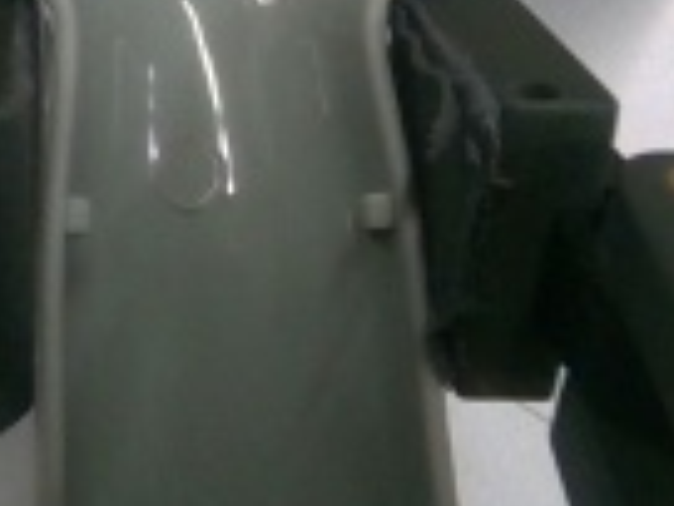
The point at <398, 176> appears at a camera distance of 0.090 m.
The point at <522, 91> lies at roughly 0.080 m from the camera.
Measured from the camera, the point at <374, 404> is 0.087 m away.
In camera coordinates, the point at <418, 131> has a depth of 0.089 m.
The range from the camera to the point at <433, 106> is 0.087 m.
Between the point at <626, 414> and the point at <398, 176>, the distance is 0.025 m.
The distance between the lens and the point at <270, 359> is 0.086 m.
